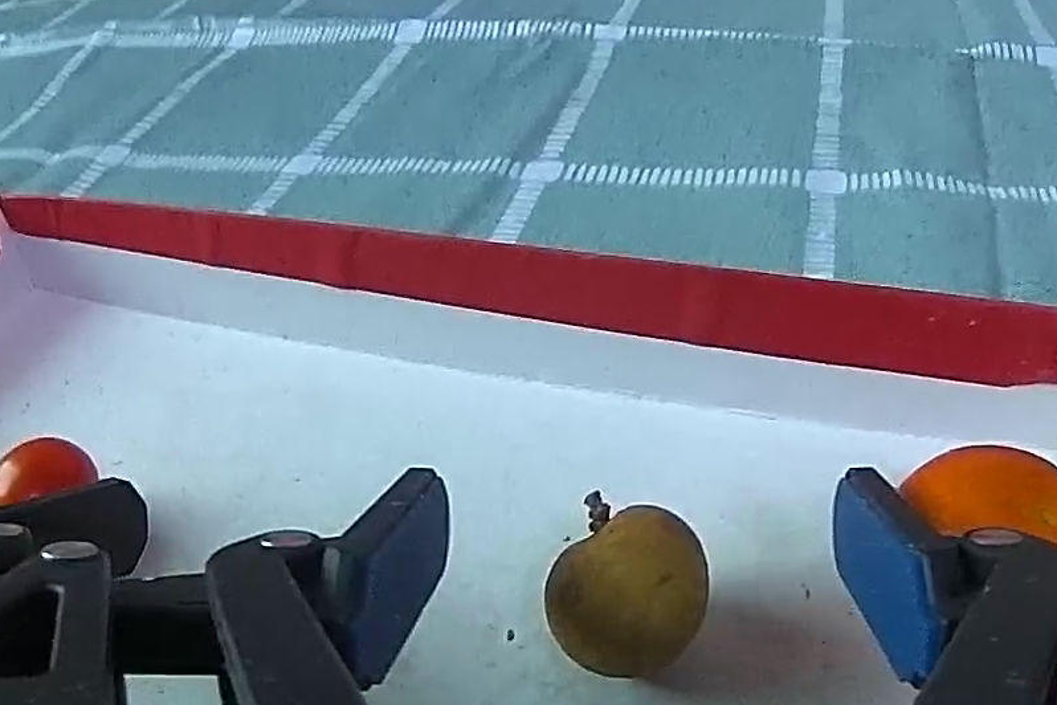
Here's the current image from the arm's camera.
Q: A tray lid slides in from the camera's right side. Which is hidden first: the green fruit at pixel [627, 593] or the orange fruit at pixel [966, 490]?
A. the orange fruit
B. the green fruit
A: A
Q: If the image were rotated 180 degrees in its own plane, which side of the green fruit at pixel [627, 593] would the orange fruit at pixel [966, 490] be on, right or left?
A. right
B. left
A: B
